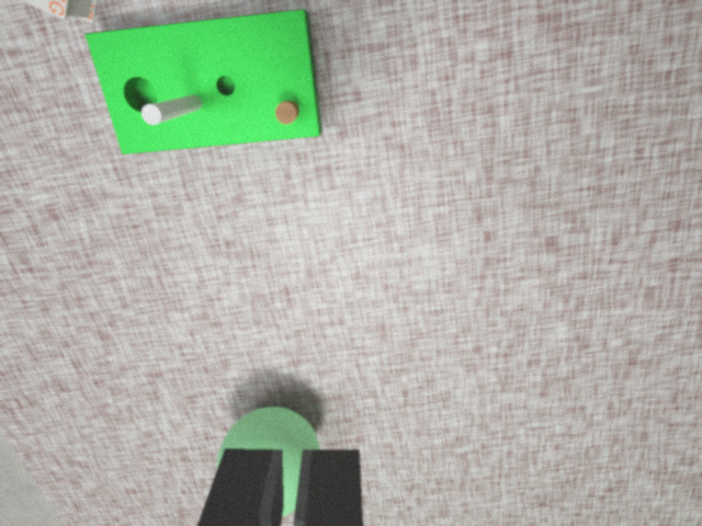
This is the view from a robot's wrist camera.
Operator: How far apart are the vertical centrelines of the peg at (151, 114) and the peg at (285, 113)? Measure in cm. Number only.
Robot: 4.5
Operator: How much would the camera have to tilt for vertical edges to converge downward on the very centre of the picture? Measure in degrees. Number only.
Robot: 25
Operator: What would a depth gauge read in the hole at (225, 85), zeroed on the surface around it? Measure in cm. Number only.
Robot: 1.0
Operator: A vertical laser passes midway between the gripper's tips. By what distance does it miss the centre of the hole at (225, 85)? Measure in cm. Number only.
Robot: 8.9
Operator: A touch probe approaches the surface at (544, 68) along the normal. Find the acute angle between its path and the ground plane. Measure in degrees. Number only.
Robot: 90
